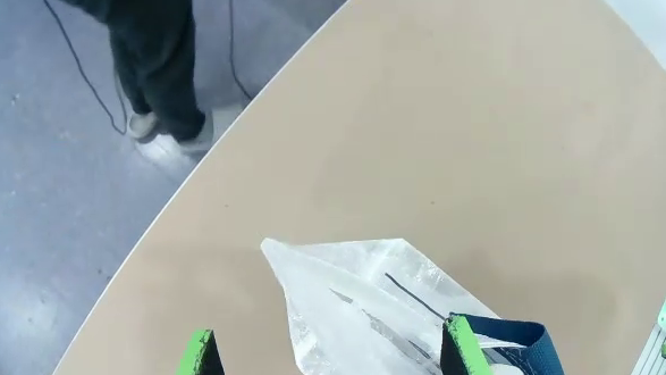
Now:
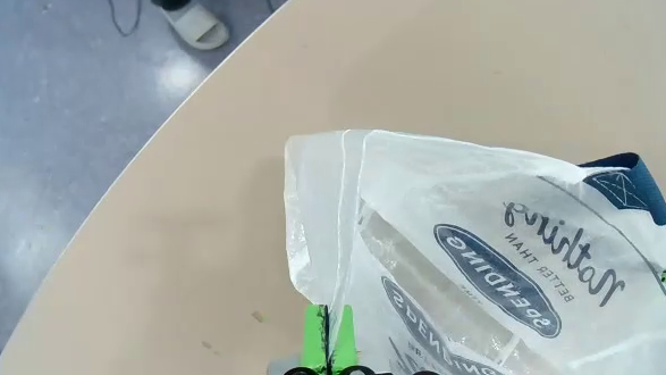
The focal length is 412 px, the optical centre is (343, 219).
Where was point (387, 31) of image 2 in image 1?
[315, 180]
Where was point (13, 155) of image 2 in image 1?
out of view
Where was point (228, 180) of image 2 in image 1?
[170, 350]
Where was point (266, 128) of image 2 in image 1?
[199, 300]
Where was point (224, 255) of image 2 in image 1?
out of view
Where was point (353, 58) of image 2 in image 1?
[280, 217]
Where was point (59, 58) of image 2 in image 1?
[34, 150]
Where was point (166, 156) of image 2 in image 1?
[110, 328]
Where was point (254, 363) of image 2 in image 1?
out of view
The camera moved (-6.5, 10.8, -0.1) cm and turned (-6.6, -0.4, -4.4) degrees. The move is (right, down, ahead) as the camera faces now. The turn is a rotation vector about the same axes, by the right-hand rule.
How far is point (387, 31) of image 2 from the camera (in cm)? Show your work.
Match in image 1: (315, 180)
Lens distortion: too large to triangulate
Depth by eye ≈ 39.1 cm
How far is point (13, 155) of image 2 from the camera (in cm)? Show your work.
Match in image 1: out of view, so can't triangulate
Depth by eye ≈ 113.5 cm
